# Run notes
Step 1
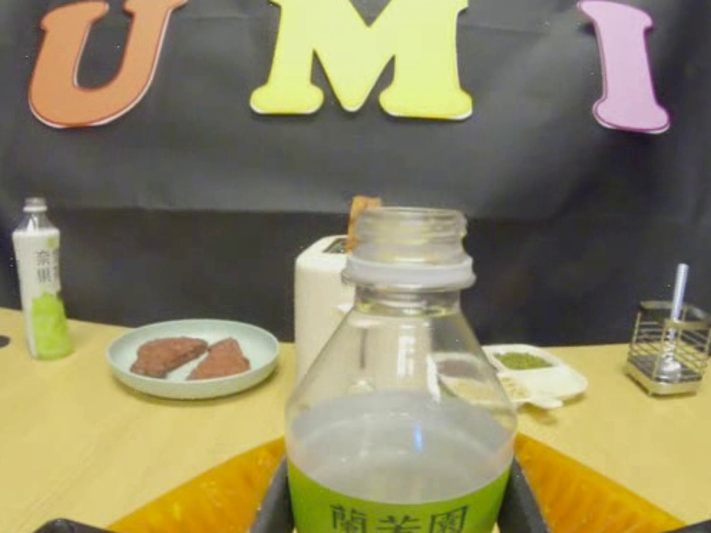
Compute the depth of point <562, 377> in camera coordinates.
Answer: 47.1 centimetres.
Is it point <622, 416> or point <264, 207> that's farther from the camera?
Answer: Point <264, 207>.
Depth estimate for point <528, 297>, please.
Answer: 67.2 centimetres.
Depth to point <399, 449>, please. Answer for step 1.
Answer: 9.7 centimetres.
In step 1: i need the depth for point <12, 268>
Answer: 66.0 centimetres.
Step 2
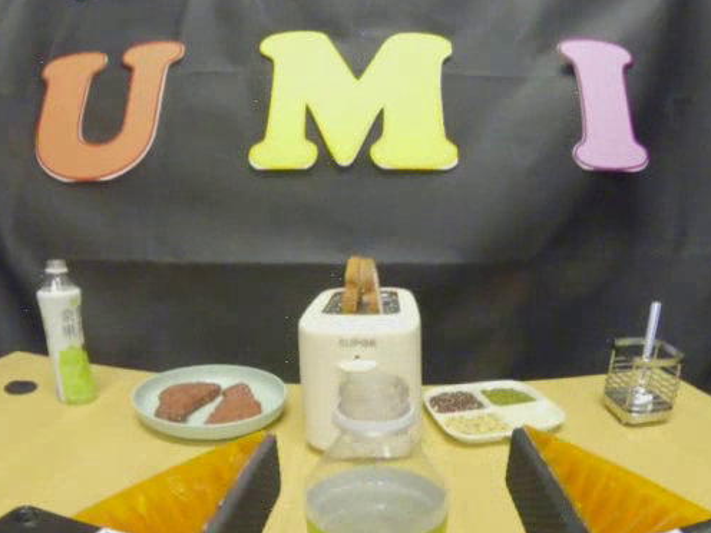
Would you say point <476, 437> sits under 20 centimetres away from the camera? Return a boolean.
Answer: False
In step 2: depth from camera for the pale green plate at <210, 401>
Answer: 55.5 centimetres.
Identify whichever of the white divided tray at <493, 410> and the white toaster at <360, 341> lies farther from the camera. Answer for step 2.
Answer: The white divided tray.
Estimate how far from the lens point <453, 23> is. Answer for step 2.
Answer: 71.1 centimetres.
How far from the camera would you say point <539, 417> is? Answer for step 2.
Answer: 49.7 centimetres.
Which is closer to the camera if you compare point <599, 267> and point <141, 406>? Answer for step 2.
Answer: Point <141, 406>.
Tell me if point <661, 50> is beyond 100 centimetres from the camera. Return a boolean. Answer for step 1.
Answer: False
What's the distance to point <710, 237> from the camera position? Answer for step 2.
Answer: 70.6 centimetres.
